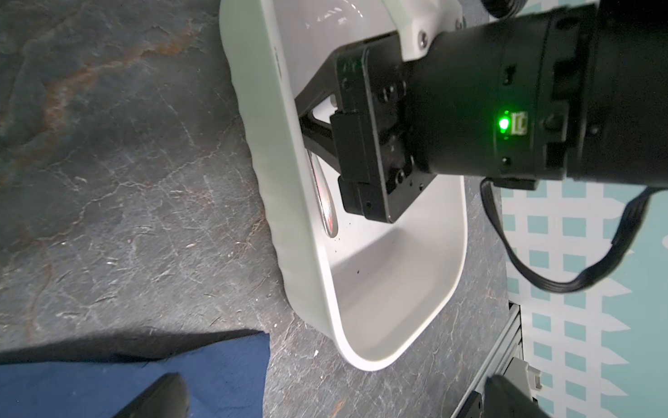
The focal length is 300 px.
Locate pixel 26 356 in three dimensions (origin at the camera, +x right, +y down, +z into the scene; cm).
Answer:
(-12.9, 5.8, 12.5)

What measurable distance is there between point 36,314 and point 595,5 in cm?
23.1

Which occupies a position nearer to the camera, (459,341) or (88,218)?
(88,218)

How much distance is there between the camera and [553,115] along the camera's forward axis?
9.7 cm

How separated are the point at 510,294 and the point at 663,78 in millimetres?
598

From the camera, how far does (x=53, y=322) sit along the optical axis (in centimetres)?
13.0

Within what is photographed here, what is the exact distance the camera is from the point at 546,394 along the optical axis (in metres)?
0.600

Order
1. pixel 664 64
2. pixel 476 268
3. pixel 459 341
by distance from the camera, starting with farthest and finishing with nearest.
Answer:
pixel 476 268 → pixel 459 341 → pixel 664 64

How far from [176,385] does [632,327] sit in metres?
0.645

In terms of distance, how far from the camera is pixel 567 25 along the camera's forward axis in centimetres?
9.7

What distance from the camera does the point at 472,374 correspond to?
442 millimetres

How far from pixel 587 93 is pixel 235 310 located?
0.624ft

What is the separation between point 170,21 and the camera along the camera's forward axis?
161mm

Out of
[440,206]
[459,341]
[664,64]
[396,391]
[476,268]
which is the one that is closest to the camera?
[664,64]

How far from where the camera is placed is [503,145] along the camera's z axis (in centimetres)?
10.9

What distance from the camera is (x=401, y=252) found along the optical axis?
287 millimetres

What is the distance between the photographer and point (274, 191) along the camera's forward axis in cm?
17.0

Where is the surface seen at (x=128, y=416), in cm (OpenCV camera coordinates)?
(-4.9, 4.6, 7.1)

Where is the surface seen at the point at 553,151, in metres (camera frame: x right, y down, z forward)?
(0.074, -0.018, 0.103)

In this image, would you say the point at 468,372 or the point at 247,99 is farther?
the point at 468,372

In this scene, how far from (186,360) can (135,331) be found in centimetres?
2.9

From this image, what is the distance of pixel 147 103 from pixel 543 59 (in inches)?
6.69

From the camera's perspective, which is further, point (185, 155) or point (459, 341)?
point (459, 341)
